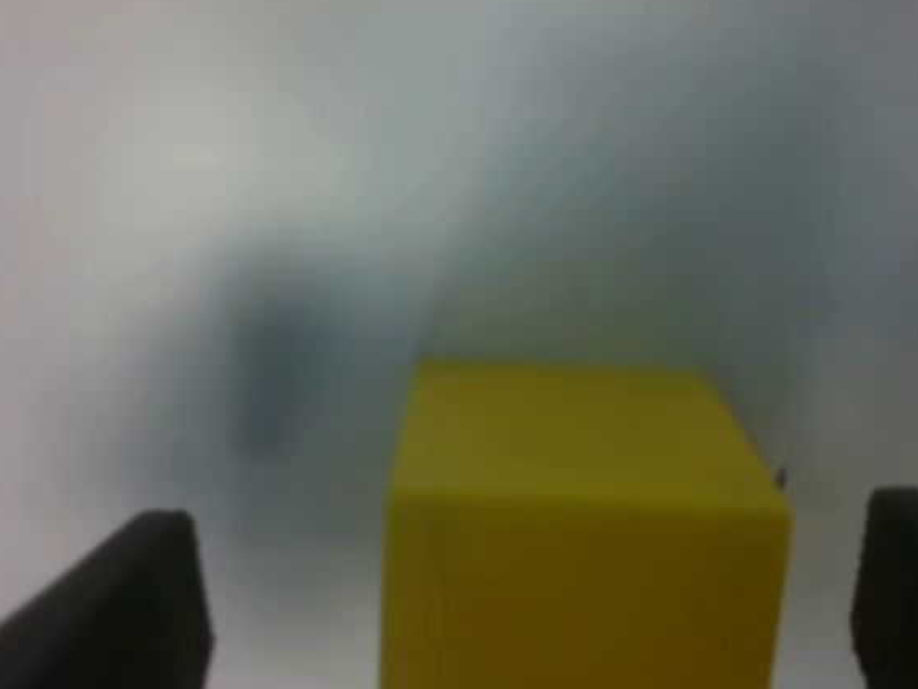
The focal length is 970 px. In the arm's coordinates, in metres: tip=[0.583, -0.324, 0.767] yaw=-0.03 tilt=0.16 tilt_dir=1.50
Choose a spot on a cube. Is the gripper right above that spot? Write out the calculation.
Cube: at (583, 534)
Where the gripper would land: (519, 556)
Error right in the image ≈ 0.005 m
Error up in the image ≈ 0.015 m
Image right, in the arm's axes = (cos(yaw), sin(yaw)) = (cos(-0.03), sin(-0.03)) = (1.000, -0.030)
Image up, in the arm's axes = (-sin(yaw), cos(yaw)) = (0.030, 1.000)
Move = error right × image right + error up × image up = 0.005 × (1.000, -0.030) + 0.015 × (0.030, 1.000) = (0.005, 0.015) m
Goal = tip + move = (0.583, -0.324) + (0.005, 0.015) = (0.588, -0.309) m
Length of the move = √(0.005² + 0.015²) = 0.016 m
Lined up (within 0.02 m)? 0.016 < 0.02, so yes
